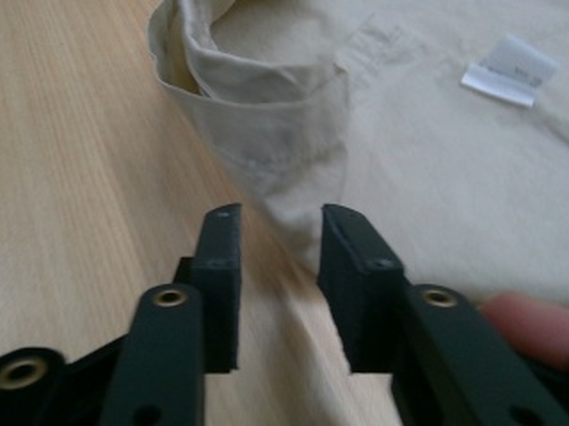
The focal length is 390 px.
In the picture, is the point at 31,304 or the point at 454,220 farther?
the point at 454,220

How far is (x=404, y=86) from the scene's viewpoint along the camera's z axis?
192 mm

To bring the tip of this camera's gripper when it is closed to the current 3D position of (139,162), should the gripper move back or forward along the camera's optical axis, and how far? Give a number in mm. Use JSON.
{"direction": "forward", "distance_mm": 34}

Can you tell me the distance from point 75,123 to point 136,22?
3.06 inches

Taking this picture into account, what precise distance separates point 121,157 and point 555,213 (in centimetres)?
17.4

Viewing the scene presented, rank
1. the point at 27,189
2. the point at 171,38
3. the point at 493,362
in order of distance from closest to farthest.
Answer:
the point at 493,362
the point at 27,189
the point at 171,38

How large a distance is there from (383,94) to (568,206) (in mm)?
88

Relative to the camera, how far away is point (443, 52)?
0.693ft

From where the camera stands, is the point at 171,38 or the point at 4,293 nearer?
the point at 4,293

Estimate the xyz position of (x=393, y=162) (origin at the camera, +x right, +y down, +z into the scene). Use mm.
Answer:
(45, -21, 166)

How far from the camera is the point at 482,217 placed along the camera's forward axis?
151mm

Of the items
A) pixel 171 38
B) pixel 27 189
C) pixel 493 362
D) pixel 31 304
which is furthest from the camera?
pixel 171 38

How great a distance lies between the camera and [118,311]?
0.114 m

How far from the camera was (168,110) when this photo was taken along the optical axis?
164 mm

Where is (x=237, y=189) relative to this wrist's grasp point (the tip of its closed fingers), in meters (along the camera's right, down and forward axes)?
(-0.016, -0.015, 0.025)

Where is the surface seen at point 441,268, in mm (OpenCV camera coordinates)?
(50, 18, 128)

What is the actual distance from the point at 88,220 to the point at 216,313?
3.15 inches

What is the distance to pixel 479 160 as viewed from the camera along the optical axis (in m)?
0.174

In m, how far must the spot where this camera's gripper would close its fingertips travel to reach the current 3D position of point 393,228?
0.048

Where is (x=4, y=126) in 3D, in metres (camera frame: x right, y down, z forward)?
(-0.114, -0.035, 0.147)

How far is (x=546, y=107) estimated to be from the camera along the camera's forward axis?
0.200m

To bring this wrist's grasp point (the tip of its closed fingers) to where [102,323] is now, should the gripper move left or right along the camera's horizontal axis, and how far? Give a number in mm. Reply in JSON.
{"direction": "left", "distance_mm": 53}

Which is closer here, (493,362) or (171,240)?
(493,362)

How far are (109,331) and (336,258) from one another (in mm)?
72

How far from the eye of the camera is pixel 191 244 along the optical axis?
131 millimetres

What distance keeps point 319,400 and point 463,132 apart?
13.4cm

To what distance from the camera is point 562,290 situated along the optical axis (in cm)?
12.8
